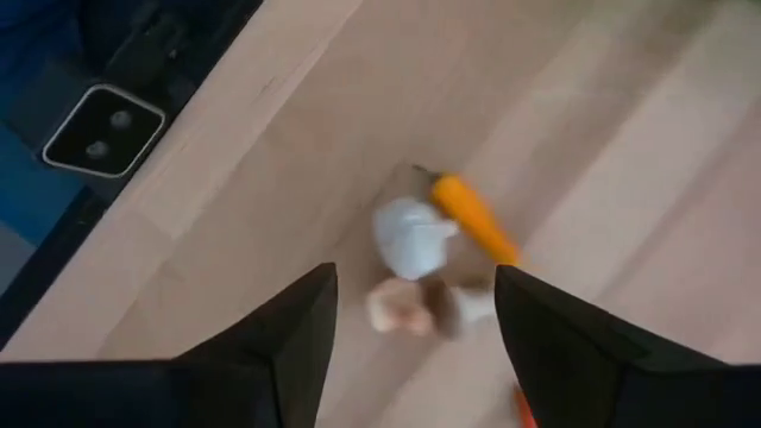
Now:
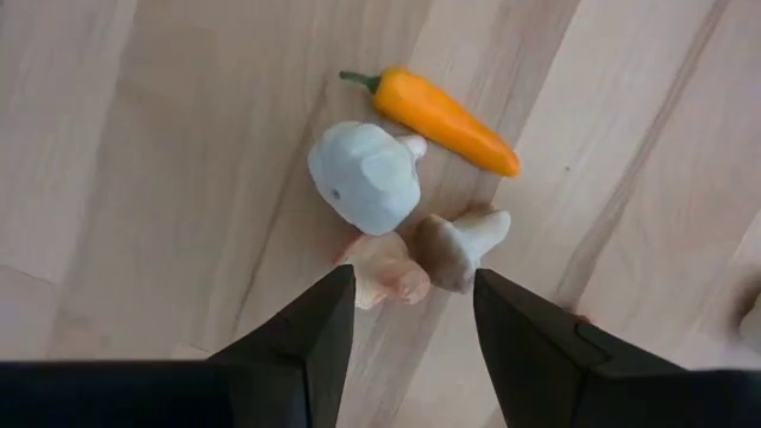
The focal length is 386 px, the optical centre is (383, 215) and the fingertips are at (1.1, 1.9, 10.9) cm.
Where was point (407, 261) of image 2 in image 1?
[421, 306]
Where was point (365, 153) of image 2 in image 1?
[414, 222]
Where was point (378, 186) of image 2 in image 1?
[417, 246]
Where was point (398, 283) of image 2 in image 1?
[411, 317]
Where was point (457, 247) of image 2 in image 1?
[456, 307]
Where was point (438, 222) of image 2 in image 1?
[446, 285]
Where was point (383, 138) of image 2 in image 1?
[430, 216]
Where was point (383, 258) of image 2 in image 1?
[405, 294]
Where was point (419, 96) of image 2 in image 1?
[461, 197]
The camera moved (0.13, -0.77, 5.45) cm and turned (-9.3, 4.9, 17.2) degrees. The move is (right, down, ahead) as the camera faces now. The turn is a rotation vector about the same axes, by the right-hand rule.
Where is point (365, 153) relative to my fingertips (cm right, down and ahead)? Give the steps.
Match in image 1: (414, 222)
Lens distortion: small
Without the rotation = (414, 222) rotated by (9.3, -4.9, -17.2) degrees = (373, 155)
Disparity in x = 373 - 365 = 8 px, too small to triangulate
Depth ≈ 10.8 cm
Right of the camera = (x - centre x) * depth / focal length = (365 - 383) * 10.8 / 386 = -0.5 cm
Down from the camera = (y - centre y) * depth / focal length = (153 - 215) * 10.8 / 386 = -1.7 cm
Offset = (right, down, depth) - fingertips = (-0.5, -1.7, 10.8) - (1.1, 1.9, 10.9) = (-1.6, -3.6, -0.1) cm
Would closing now pinch that exact spot? no
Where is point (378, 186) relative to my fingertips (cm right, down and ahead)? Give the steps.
Match in image 1: (417, 246)
Lens distortion: small
Without the rotation = (417, 246) rotated by (9.3, -4.9, -17.2) degrees = (383, 178)
Disparity in y = 178 - 186 = -8 px, too small to triangulate
Depth ≈ 11.0 cm
Right of the camera = (x - centre x) * depth / focal length = (378 - 383) * 11.0 / 386 = -0.1 cm
Down from the camera = (y - centre y) * depth / focal length = (186 - 215) * 11.0 / 386 = -0.8 cm
Offset = (right, down, depth) - fingertips = (-0.1, -0.8, 11.0) - (1.1, 1.9, 10.9) = (-1.2, -2.7, 0.1) cm
Would closing now pinch that exact spot? no
